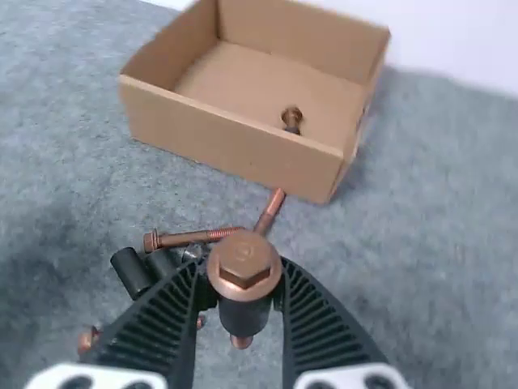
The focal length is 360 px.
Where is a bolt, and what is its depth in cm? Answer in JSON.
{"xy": [154, 241], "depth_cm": 26.1}
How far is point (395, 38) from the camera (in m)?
0.427
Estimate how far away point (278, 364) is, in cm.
23.9
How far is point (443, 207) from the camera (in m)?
0.319
